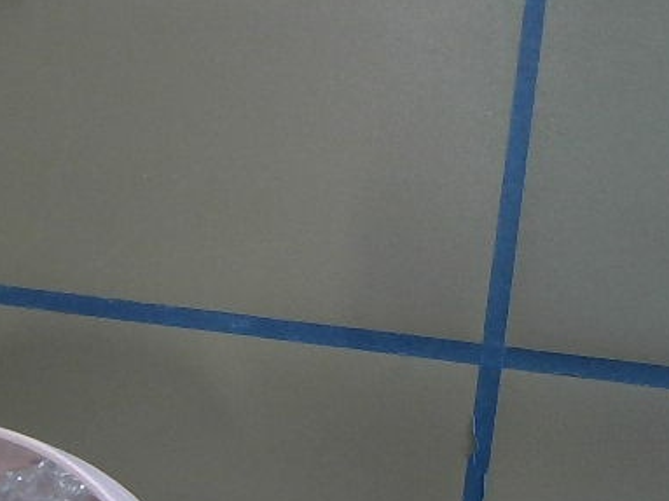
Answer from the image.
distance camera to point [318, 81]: 41.3 centimeters
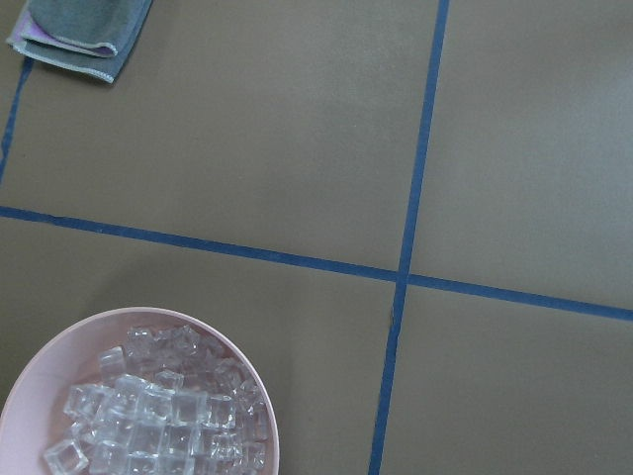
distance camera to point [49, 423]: 36.6 centimeters
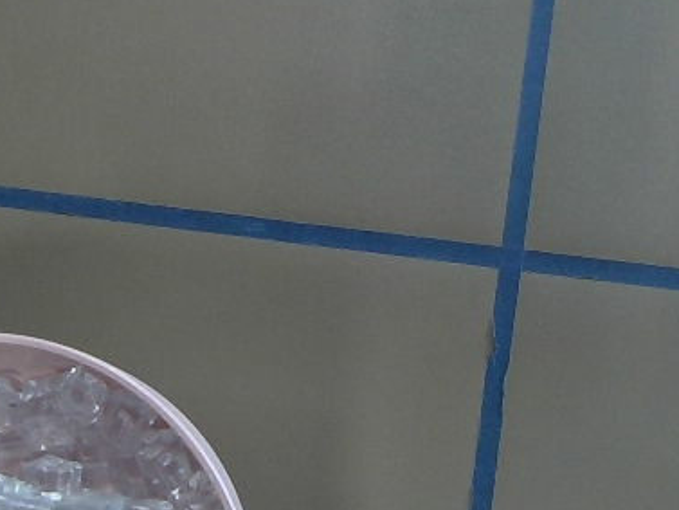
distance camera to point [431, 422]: 38.2 centimeters
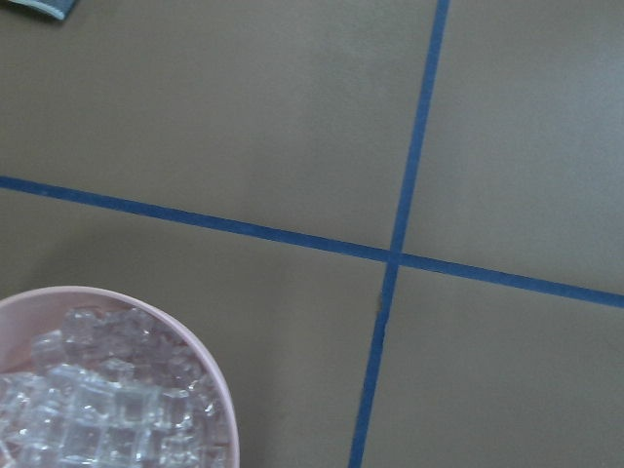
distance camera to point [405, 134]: 37.5 centimeters
